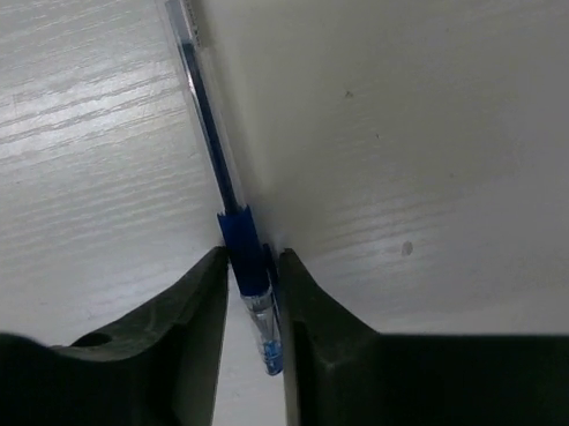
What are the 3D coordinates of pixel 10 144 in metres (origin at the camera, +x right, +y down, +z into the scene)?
(-0.082, -0.020, 0.132)

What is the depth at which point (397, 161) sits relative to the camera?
13.7 cm

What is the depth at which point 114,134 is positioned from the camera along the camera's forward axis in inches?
5.17

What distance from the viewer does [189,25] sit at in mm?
118

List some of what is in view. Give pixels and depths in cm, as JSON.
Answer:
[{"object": "blue pen", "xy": [193, 71], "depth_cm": 12.3}]

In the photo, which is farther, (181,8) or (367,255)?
(367,255)

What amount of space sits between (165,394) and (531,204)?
0.125m

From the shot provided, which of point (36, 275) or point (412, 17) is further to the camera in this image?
point (36, 275)

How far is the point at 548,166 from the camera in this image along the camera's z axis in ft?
0.456

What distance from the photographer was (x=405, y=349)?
3.4 centimetres

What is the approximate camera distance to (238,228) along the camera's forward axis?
0.139 metres

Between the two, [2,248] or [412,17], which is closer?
[412,17]

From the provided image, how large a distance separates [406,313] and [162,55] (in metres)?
0.117

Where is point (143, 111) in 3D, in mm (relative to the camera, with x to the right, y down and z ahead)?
(-41, -29, 129)

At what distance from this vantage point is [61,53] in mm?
121

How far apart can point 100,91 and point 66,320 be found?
0.280 ft

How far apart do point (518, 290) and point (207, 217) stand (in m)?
0.110

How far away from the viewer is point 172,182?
13.8cm
